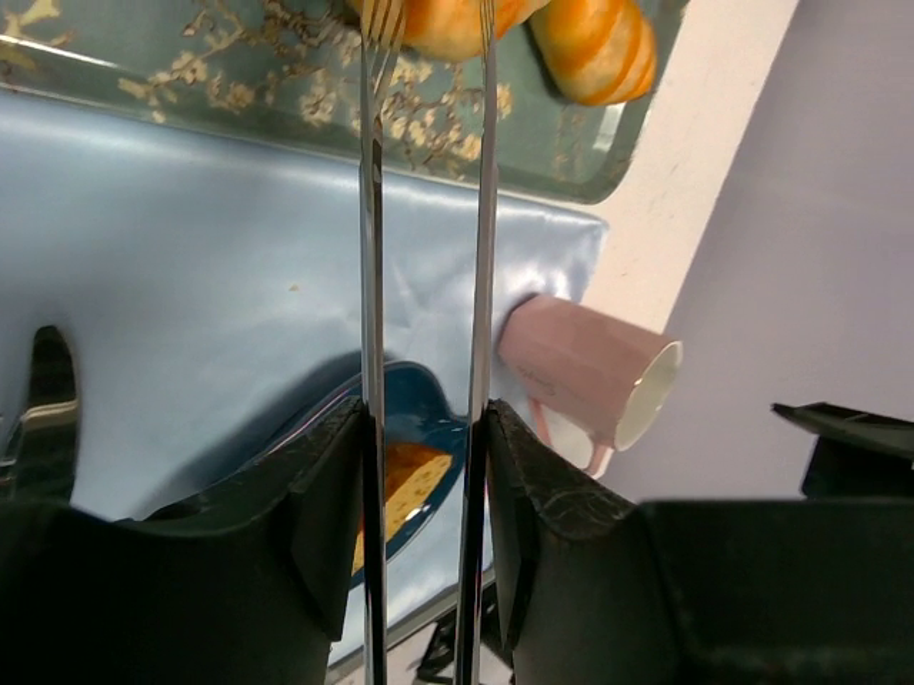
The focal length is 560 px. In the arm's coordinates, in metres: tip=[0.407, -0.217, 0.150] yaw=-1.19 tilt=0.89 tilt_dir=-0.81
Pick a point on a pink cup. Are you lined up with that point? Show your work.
Pink cup: at (604, 371)
Going straight down, the gripper lands at: (189, 271)
Gap right in the image ≈ 0.201 m
Gap up in the image ≈ -0.115 m
Image right, in the arm's axes = (cos(yaw), sin(yaw)) = (cos(-1.19), sin(-1.19)) = (0.372, -0.928)
Image up, in the arm's axes = (-sin(yaw), cos(yaw)) = (0.928, 0.372)
Move = gap right × image right + gap up × image up = 0.201 × (0.372, -0.928) + (-0.115) × (0.928, 0.372) = (-0.032, -0.229) m
Target = tip + move = (0.407, -0.217) + (-0.032, -0.229) = (0.375, -0.446) m
Length of the move = √((-0.032)² + (-0.229)²) = 0.231 m
Lined up (within 0.02 m)? 0.231 ≥ 0.02, so no
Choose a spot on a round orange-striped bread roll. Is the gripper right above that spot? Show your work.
Round orange-striped bread roll: at (597, 43)
Going straight down, the gripper lands at: (189, 271)
Gap right in the image ≈ 0.222 m
Gap up in the image ≈ 0.067 m
Image right, in the arm's axes = (cos(yaw), sin(yaw)) = (cos(-1.19), sin(-1.19)) = (0.372, -0.928)
Image up, in the arm's axes = (-sin(yaw), cos(yaw)) = (0.928, 0.372)
Move = gap right × image right + gap up × image up = 0.222 × (0.372, -0.928) + 0.067 × (0.928, 0.372) = (0.145, -0.181) m
Target = tip + move = (0.407, -0.217) + (0.145, -0.181) = (0.552, -0.398) m
Length of the move = √(0.145² + (-0.181)²) = 0.232 m
Lined up (within 0.02 m)? 0.232 ≥ 0.02, so no
